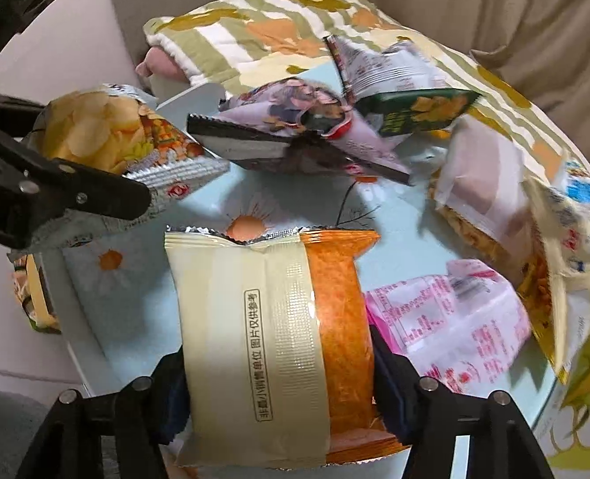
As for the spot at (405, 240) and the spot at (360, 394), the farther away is the spot at (405, 240).
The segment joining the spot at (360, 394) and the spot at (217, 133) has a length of 12 cm.
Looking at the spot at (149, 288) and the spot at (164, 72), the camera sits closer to the spot at (149, 288).
